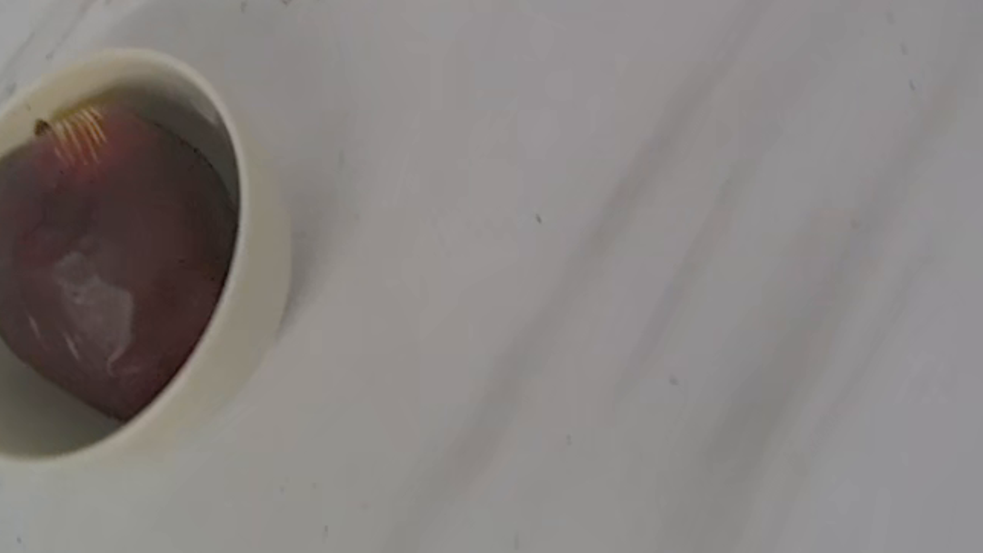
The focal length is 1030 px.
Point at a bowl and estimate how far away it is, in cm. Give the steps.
Position in the image: (3, 404)
Edges: (67, 64), (126, 446)
Size in the image = √((126 − 67)² + (446 − 64)²) = 387 px
Physical size ≈ 10.6 cm
Depth = focal length × physical size ÷ size in the image = 1030 × 10.6 ÷ 387 = 28.2 cm
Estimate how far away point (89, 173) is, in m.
0.272
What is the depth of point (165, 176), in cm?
27.8
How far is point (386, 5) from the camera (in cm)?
35.6
